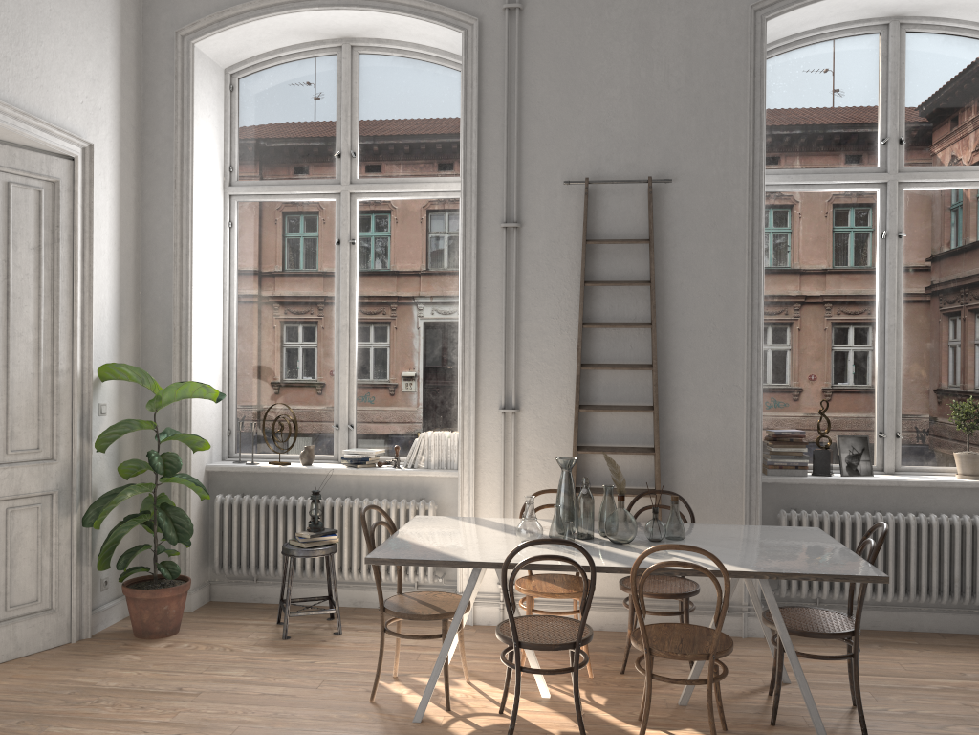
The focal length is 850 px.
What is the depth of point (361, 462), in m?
5.791
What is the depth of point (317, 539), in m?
5.261
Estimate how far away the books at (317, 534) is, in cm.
527.6
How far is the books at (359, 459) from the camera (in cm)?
580.0
